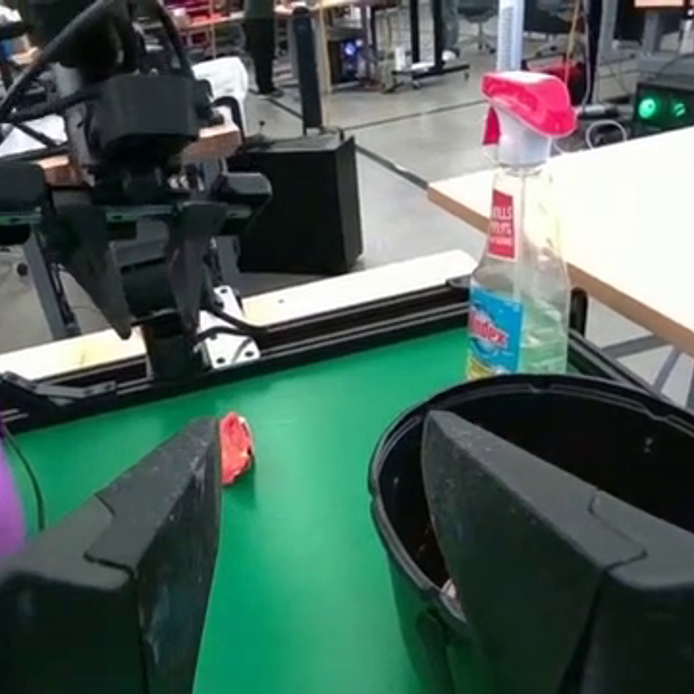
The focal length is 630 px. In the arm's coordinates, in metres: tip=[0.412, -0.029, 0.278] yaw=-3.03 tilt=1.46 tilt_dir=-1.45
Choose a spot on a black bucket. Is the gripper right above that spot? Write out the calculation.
Black bucket: pixel (604, 430)
Where the gripper would land: below the picture
Offset right in the picture ≈ 0.161 m
Offset up in the picture ≈ 0.200 m
Picture right, in the arm's axes = (cos(yaw), sin(yaw)) = (cos(-3.03), sin(-3.03)) = (-0.994, -0.111)
Picture up, in the arm's axes = (-sin(yaw), cos(yaw)) = (0.111, -0.994)
Move = offset right × picture right + offset up × picture up = 0.161 × (-0.994, -0.111) + 0.200 × (0.111, -0.994) = (-0.138, -0.217) m
New position = tip + move = (0.412, -0.029) + (-0.138, -0.217) = (0.274, -0.246) m
Distance to move = √((-0.138)² + (-0.217)²) = 0.257 m
Lined up (within 0.02 m)? 0.257 ≥ 0.02, so no
